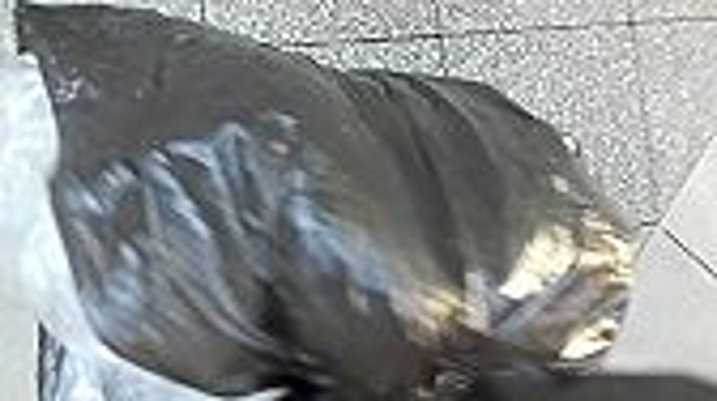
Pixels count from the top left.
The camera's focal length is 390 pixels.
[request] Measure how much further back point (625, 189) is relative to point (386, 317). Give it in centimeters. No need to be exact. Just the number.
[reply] 108
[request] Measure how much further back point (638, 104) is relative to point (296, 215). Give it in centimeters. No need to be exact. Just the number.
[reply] 107
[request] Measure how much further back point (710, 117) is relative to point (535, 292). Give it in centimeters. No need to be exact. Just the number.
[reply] 110
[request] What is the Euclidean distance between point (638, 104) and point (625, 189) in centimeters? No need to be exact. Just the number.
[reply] 27
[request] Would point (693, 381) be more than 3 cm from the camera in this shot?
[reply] yes
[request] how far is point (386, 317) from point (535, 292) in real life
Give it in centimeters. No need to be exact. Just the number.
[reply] 5
